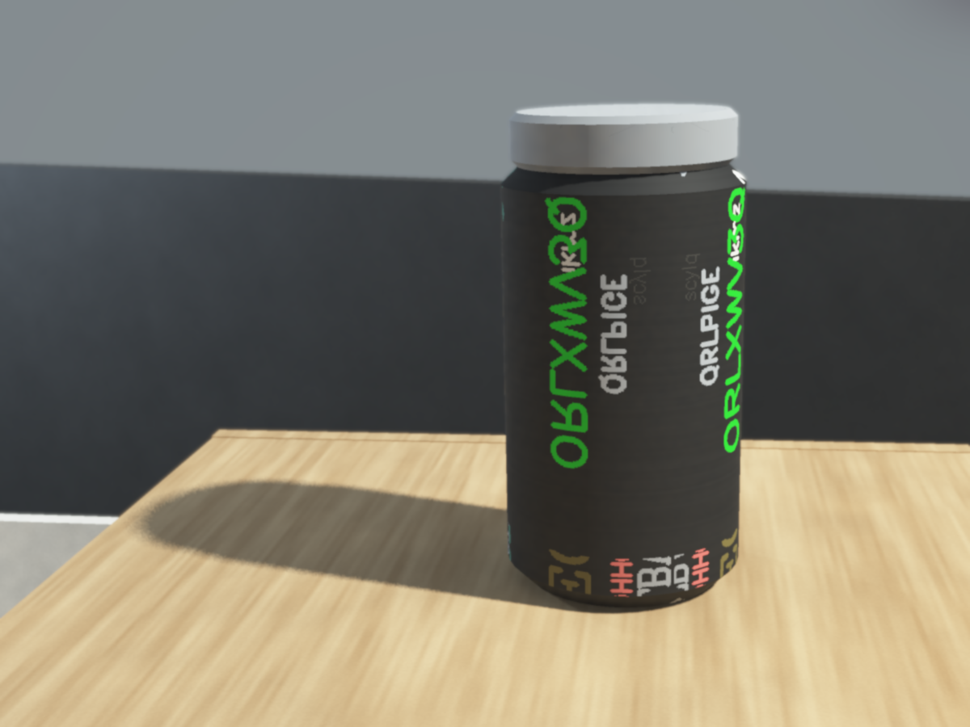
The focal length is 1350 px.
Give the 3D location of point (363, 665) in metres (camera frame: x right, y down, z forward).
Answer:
(-0.032, 0.079, 0.351)

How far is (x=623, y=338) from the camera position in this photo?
1.175 feet

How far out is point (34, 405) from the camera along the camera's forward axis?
3.940 feet

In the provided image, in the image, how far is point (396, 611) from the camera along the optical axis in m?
0.38

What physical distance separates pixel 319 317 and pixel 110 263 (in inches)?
8.40

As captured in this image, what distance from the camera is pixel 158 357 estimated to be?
1.11 m

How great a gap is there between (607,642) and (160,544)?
16.0 centimetres

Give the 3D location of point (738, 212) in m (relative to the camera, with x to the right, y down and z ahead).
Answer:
(0.069, -0.041, 0.367)

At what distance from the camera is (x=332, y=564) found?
41.9cm

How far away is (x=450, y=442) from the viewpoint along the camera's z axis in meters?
0.54

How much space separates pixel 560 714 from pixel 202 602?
12.3 centimetres

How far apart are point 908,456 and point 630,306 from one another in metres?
0.20

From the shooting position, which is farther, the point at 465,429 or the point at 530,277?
the point at 465,429

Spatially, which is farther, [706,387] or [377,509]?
[377,509]

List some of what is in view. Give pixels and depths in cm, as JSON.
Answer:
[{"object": "jar", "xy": [623, 349], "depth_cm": 35.9}]

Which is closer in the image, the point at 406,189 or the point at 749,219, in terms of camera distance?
the point at 749,219

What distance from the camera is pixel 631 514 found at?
0.37 metres

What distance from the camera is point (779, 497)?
470 mm
